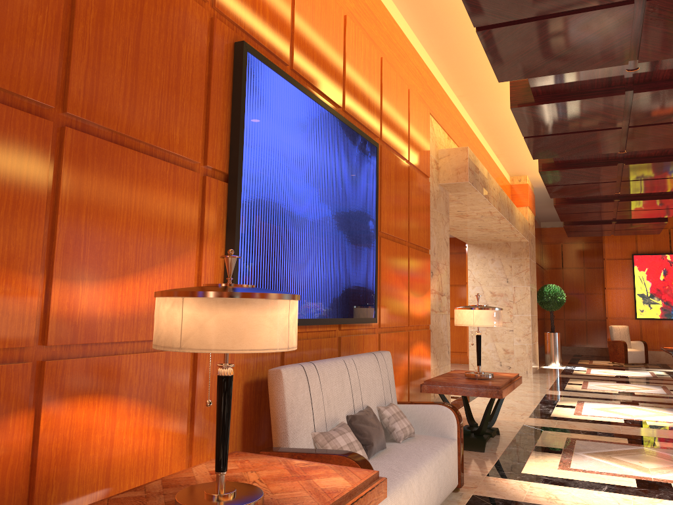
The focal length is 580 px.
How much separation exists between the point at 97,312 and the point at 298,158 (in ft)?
5.51

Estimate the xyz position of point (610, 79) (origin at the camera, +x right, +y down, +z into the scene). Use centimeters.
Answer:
(253, -138, 537)

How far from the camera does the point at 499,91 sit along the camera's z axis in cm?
785

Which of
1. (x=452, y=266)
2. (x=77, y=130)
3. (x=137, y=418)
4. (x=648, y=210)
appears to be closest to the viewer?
(x=77, y=130)

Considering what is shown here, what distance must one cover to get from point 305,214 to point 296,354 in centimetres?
84

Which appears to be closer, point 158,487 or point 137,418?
point 158,487

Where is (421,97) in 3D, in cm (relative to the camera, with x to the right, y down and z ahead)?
(93, -143, 634)

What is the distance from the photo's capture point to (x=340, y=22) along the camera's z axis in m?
4.30

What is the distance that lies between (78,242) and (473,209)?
7.18 meters

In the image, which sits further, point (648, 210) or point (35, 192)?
point (648, 210)

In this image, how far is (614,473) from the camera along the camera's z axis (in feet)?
14.9

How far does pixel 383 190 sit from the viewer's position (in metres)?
5.01

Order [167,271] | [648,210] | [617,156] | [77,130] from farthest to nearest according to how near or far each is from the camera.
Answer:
[648,210] > [617,156] > [167,271] > [77,130]

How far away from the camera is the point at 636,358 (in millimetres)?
14540

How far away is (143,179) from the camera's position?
2.36 meters

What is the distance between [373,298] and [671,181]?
265 inches

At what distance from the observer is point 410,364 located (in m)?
5.50

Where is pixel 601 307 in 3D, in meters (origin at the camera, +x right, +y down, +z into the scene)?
(8.12, 2.39, 17.83)

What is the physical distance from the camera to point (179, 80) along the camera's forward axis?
2.60 metres

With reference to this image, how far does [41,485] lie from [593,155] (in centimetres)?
774

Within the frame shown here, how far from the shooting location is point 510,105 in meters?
5.91

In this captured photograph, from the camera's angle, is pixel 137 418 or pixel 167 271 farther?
pixel 167 271

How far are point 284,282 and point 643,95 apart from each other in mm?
4186
